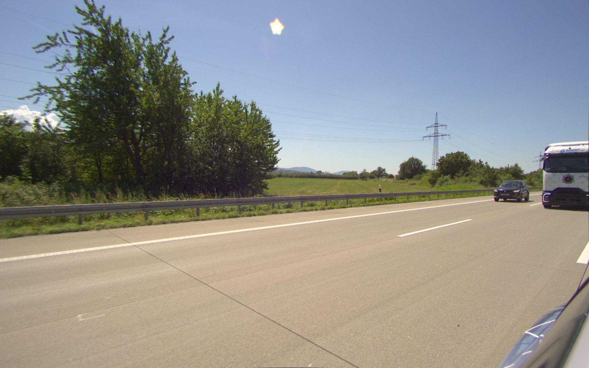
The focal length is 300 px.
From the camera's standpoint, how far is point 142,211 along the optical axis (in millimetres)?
13467

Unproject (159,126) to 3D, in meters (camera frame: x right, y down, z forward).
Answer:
(-8.15, -3.26, 18.99)

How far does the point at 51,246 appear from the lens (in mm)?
6923

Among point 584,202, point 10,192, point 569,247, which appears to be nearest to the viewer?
point 569,247

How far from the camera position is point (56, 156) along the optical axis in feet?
66.0

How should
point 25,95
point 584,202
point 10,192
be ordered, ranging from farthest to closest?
point 25,95, point 584,202, point 10,192

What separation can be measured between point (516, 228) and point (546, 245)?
114 inches

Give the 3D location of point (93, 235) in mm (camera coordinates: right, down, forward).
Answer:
(-5389, 1452, 8331)

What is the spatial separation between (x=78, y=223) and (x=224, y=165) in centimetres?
1168

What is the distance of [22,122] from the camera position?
1776 centimetres

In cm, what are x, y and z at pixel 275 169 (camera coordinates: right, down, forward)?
(-140, -96, 2744)

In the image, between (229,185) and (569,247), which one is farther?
(229,185)

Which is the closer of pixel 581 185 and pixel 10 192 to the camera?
pixel 10 192

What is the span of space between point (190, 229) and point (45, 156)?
1660 cm

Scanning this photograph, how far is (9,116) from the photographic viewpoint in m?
17.3

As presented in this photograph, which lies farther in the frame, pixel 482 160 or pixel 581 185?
pixel 482 160

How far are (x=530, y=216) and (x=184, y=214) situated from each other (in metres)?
14.6

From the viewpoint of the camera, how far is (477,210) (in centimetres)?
1545

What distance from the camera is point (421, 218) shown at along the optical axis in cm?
1198

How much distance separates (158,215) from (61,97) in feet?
43.7

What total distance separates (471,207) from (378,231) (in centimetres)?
1101

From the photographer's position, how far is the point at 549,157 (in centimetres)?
1836

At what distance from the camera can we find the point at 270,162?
26.4 m
